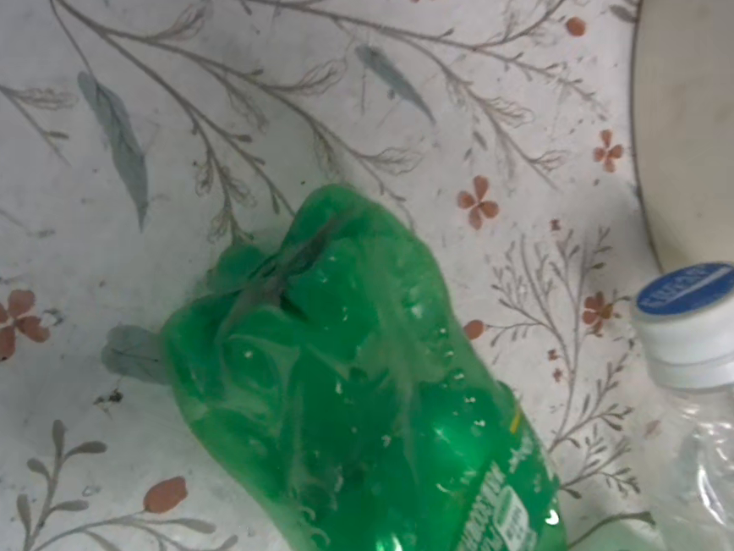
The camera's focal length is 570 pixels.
> So how far away from us is the spot at (x=172, y=341) in this picture? I need it in centimetres. Reply in plain English.
About 11.2 centimeters.
> I'd like the distance from the camera to the spot at (x=674, y=22). I need it in centimetres. Reply in plain English.
Approximately 19.9 centimeters.
> Is the spot at (x=468, y=77) more distant from the camera than 12 centimeters?
yes
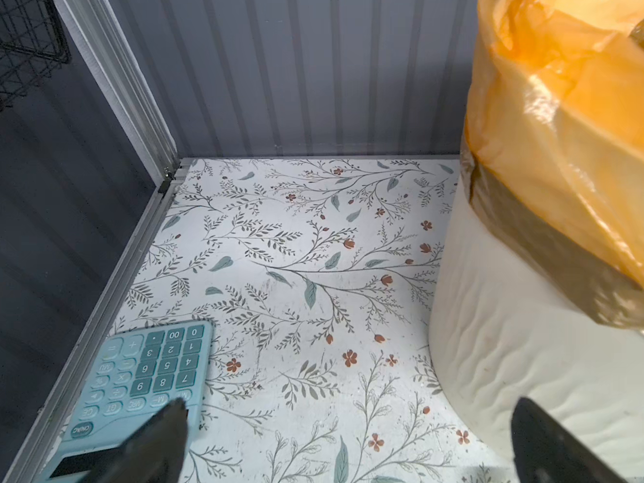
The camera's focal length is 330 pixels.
> So how far away from us is the spot at (x=512, y=107) in this picture? I need it in centimetres. Reply in plain English.
About 11.5 centimeters.
> I'd like the distance from the camera to the spot at (x=17, y=347). I need it in centimetres. Reply in plain English.
Approximately 38.1 centimeters.
> Is the spot at (x=261, y=58) more distant from the camera than 30 centimeters?
yes
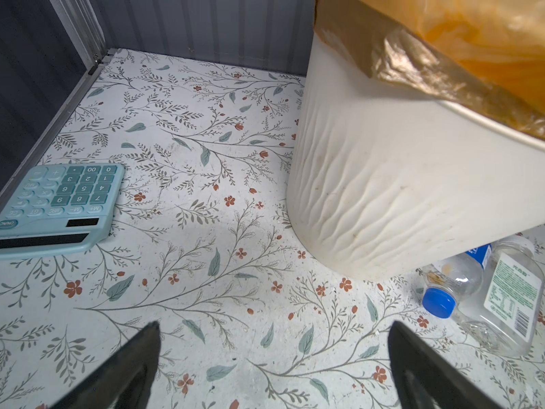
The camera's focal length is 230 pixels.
> So how far away from us is the spot at (x=369, y=54) in this picture? I need it in centimetres. Reply in plain English.
About 10.7 centimeters.
> I'd like the distance from the camera to the spot at (x=453, y=102). I need it in centimetres. Reply in plain English.
Approximately 10.3 centimeters.
> Is the spot at (x=185, y=187) more distant from the camera than 20 centimeters?
yes
